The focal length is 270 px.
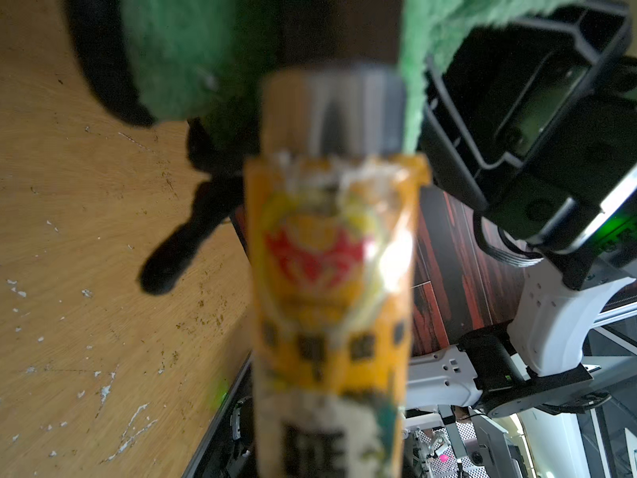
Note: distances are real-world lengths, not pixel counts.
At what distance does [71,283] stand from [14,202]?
0.249ft

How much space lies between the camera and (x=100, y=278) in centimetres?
27.6

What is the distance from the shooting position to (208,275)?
44.9 centimetres

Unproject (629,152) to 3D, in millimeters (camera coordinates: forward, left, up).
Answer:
(85, -100, 26)

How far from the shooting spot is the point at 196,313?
0.390 m

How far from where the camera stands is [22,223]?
0.230m

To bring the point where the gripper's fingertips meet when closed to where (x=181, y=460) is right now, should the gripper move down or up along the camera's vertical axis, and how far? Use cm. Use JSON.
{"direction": "down", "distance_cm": 17.5}

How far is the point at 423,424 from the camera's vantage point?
2.84 inches

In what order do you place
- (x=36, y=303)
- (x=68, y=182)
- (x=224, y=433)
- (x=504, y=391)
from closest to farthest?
(x=224, y=433) < (x=36, y=303) < (x=68, y=182) < (x=504, y=391)

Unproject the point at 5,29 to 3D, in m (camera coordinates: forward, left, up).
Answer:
(0.272, 0.310, 0.194)

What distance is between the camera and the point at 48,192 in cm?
25.8

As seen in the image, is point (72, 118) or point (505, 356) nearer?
point (72, 118)

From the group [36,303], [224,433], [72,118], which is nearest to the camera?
[224,433]

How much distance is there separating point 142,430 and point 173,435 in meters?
0.042

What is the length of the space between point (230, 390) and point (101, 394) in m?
0.193

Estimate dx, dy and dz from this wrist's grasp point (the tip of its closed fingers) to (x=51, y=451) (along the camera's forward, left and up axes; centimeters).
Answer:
(10.3, 19.9, -9.5)

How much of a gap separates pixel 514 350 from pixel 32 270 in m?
0.520

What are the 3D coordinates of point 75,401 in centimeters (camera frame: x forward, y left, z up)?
(22.1, 20.1, -12.6)

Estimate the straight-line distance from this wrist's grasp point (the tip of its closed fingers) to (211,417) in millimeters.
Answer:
337

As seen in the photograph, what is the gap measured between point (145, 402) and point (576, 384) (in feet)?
1.570

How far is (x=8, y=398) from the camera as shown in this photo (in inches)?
7.36

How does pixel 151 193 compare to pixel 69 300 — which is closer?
pixel 69 300

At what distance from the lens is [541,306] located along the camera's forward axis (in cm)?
28.5

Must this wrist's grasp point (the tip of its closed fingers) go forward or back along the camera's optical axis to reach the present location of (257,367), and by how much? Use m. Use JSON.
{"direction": "back", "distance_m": 0.038}

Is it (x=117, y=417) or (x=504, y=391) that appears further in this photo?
(x=504, y=391)

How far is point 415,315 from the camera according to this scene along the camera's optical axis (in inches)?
25.89

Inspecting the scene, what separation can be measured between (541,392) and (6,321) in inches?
20.65
